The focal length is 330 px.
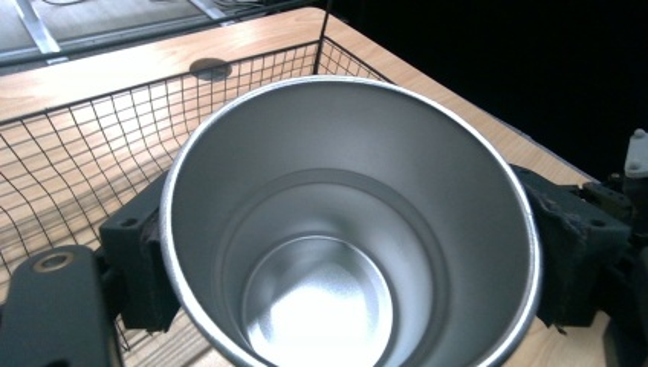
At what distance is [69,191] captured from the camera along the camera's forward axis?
263mm

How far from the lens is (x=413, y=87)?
0.445 metres

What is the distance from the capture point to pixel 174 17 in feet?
5.464

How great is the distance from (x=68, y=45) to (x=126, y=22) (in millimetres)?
290

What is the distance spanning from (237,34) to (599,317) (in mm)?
510

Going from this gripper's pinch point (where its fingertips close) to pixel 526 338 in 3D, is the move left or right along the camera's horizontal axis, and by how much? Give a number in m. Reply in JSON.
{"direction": "right", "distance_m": 0.143}

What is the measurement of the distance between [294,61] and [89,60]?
0.236 meters

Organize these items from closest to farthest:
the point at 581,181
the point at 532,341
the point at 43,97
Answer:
1. the point at 532,341
2. the point at 43,97
3. the point at 581,181

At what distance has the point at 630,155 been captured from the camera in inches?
8.66

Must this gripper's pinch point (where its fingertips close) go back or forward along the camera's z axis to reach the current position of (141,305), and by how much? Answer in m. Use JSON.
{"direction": "back", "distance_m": 0.041}

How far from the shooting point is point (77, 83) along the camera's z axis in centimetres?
34.7

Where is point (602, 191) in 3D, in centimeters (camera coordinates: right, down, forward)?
(24.3, 0.7, 28.7)

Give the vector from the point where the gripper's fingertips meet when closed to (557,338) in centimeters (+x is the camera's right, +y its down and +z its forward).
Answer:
(16.8, 11.6, 13.9)

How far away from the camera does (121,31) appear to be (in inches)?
60.27

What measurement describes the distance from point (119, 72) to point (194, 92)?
9.0 centimetres

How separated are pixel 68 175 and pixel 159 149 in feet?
0.240

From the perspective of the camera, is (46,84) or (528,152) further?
(528,152)

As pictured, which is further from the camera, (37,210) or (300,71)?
(300,71)

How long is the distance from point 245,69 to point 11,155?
0.797 ft

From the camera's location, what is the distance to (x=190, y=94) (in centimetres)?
36.3

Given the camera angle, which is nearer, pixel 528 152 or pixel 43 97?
pixel 43 97

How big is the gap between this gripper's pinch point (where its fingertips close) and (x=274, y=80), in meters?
0.326

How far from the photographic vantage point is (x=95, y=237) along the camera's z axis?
0.801 ft

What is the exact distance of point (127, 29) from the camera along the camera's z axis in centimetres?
154.2

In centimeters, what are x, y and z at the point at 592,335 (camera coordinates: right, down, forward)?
(20.9, 11.8, 25.7)

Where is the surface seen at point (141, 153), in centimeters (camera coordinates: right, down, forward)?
(-16.6, -2.7, 30.0)

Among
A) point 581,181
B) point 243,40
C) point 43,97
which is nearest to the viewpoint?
point 43,97
